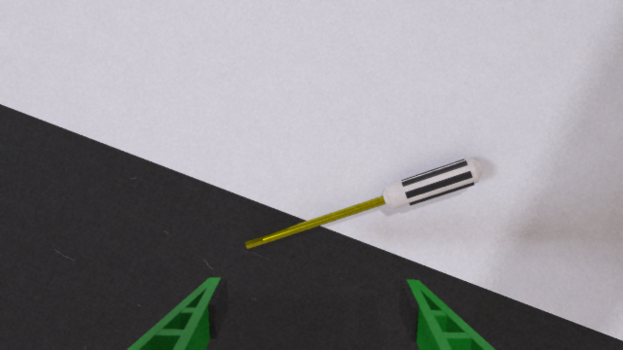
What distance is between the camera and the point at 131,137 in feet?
0.642

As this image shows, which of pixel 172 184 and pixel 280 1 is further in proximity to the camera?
pixel 172 184

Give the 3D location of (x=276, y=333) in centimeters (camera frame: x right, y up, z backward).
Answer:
(-2.1, -9.8, -26.7)

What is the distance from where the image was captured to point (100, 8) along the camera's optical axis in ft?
0.546

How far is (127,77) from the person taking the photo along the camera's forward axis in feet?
0.593

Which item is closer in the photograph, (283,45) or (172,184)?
(283,45)

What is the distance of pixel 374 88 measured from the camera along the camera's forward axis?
181mm

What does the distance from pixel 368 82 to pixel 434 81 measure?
2.7 centimetres

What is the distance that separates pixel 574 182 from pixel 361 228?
4.03 inches

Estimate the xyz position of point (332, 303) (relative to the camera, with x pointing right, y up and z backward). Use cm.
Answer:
(1.2, -7.5, -25.1)

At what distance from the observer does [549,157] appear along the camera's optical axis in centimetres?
19.6

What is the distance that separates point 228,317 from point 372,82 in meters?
0.166

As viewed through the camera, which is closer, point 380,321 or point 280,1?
point 280,1

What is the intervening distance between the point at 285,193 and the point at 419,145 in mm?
67

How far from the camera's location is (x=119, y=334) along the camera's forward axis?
270 millimetres

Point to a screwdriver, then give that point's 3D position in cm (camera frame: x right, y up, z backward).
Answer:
(395, 195), at (3.8, -0.9, -19.6)

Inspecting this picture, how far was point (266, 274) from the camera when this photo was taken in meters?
0.240

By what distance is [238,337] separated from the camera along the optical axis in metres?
0.269
